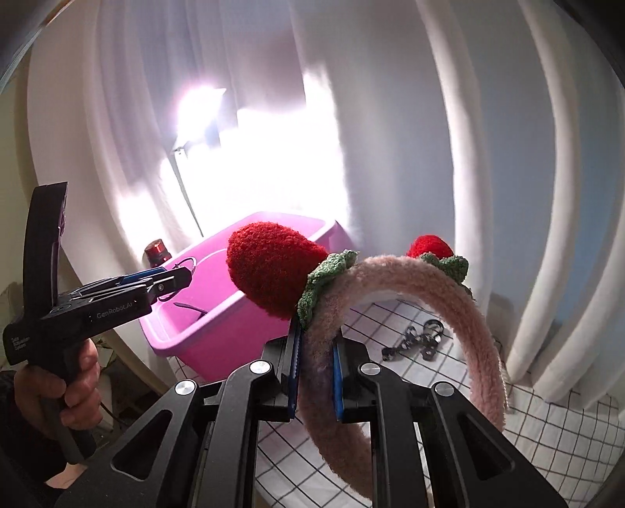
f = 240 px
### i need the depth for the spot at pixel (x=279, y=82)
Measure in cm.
36.7 cm.

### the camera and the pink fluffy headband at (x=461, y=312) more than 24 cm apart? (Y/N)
N.

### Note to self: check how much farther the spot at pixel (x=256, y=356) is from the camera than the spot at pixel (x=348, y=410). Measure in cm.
29.4 cm.

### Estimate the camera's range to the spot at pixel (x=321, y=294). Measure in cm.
10.6 cm.

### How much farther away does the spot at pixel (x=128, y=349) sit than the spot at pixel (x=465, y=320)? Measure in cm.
54.2 cm.

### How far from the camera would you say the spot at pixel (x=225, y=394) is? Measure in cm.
6.3 cm.

